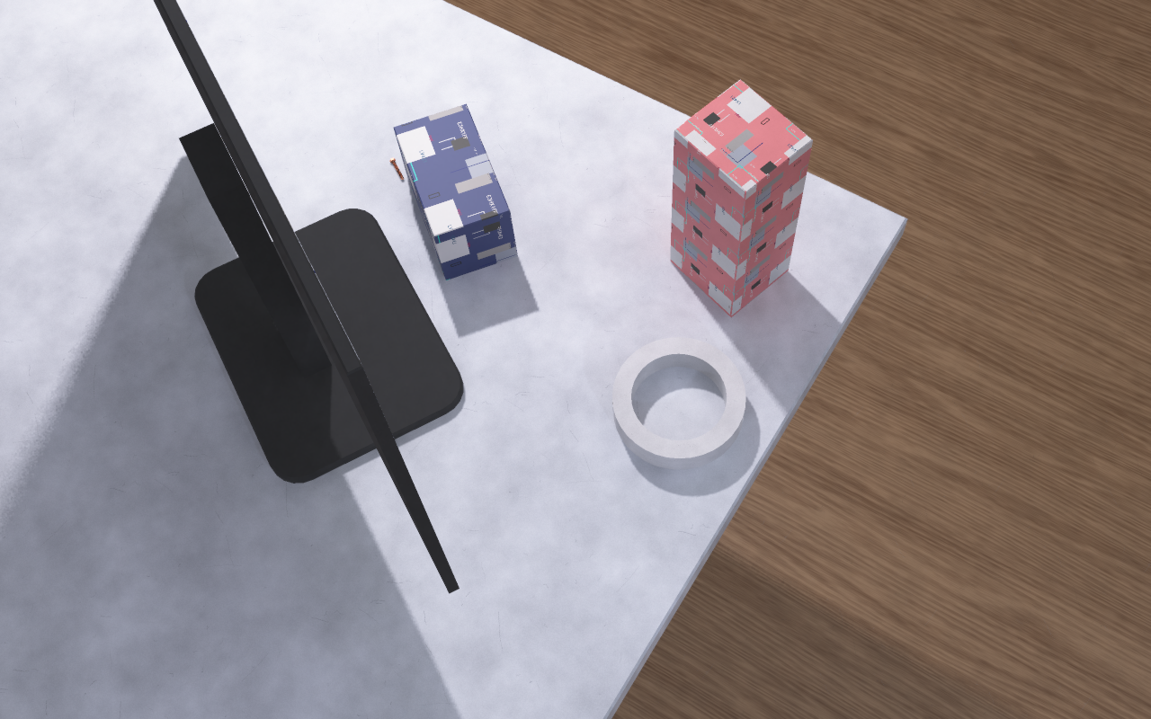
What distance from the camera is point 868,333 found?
1920mm

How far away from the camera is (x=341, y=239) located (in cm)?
116.0

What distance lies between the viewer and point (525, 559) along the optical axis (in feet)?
3.39

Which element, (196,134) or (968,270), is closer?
(196,134)

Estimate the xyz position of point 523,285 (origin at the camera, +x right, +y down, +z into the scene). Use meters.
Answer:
(-0.044, -0.064, 1.142)

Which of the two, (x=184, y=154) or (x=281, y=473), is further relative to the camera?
(x=184, y=154)

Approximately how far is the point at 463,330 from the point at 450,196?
11.3 cm

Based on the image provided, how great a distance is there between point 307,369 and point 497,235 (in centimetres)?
19.2

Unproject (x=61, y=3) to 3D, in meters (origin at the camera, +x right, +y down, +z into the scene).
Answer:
(-0.504, -0.349, 1.308)

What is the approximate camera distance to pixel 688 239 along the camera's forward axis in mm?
1084

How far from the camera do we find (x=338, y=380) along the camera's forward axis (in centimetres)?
109.9

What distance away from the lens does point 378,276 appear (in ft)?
3.75

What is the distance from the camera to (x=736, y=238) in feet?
3.31

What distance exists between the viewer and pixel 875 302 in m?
1.94

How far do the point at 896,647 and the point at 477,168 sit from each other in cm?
94.8

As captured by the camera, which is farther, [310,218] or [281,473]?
[310,218]

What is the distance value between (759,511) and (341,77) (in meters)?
0.87

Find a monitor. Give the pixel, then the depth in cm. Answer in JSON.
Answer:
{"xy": [361, 293], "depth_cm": 113.5}
